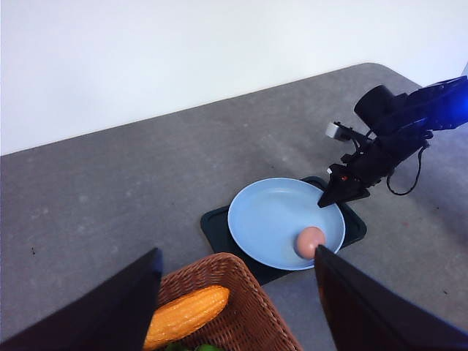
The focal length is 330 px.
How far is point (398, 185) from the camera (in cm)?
71.6
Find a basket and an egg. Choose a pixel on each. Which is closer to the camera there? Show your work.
Basket: at (220, 277), depth ~ 49.3 cm
Egg: at (309, 241), depth ~ 55.9 cm
Compare the depths: 49.3 < 55.9
Answer: basket
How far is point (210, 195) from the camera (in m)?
0.666
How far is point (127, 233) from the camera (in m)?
0.589
